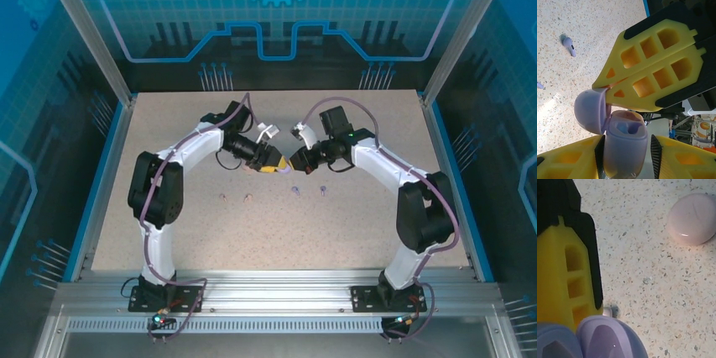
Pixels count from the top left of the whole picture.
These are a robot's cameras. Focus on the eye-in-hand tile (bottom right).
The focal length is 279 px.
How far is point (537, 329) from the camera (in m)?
0.09
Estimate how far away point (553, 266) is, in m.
0.10
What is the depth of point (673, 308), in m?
0.25
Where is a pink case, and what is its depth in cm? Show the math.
Pixel: (693, 218)
Endpoints: (674, 239), (715, 198)
Apparent size = √((715 − 674)² + (239 − 198)²) = 58 px
Real size ≈ 5.1 cm
Depth = focal length × real size / apparent size = 279 × 5.1 / 58 = 24.5 cm
